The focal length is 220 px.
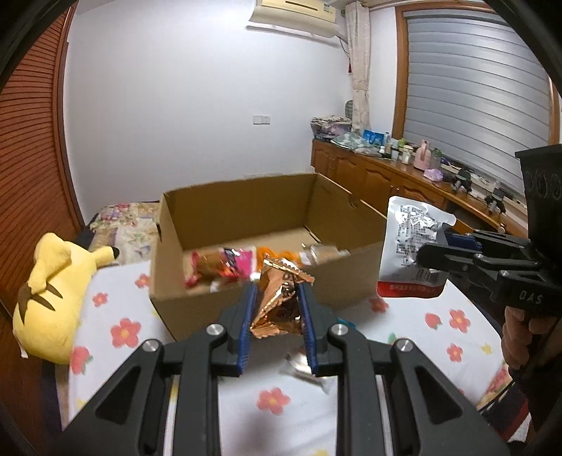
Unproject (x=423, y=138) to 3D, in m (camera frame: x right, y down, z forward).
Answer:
(1.269, -0.840, 1.456)

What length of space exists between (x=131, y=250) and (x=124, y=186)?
4.328 feet

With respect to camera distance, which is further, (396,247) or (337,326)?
(396,247)

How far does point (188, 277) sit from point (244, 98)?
77.06 inches

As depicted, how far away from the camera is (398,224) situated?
0.517 ft

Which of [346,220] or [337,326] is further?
[346,220]

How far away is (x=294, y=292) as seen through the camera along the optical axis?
11.8cm

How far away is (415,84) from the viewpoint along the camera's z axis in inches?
51.30

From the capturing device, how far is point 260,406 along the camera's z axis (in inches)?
7.16

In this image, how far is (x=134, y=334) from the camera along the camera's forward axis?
0.234 metres

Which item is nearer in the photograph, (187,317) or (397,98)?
(187,317)

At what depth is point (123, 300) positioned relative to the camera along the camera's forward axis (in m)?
0.279

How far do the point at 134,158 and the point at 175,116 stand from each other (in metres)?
0.543

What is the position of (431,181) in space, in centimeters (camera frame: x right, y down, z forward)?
(100.7, -33.9, 113.9)

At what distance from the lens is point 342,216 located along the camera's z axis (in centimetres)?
37.9

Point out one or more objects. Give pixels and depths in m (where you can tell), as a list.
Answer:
- brown cardboard box (246,210): 0.415 m
- silver pouch (411,246): 0.146 m
- copper-orange foil wrapper (279,298): 0.109 m
- yellow plush toy (53,284)

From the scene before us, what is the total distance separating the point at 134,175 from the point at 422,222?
7.212ft

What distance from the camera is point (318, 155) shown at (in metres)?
2.213
